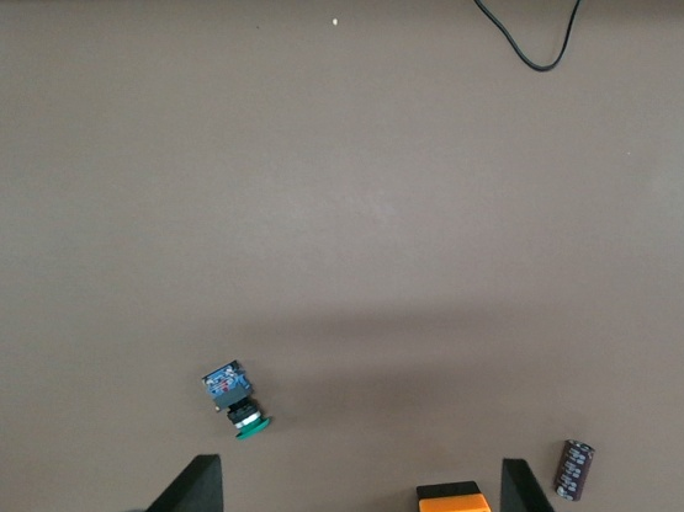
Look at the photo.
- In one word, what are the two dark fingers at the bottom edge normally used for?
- Gripping
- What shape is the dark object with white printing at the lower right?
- A cylinder
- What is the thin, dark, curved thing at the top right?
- A cable
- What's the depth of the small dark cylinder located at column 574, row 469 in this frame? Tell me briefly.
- Depth: 54.6cm.
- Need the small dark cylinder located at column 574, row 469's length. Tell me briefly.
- I'd put the small dark cylinder located at column 574, row 469 at 6.9cm.
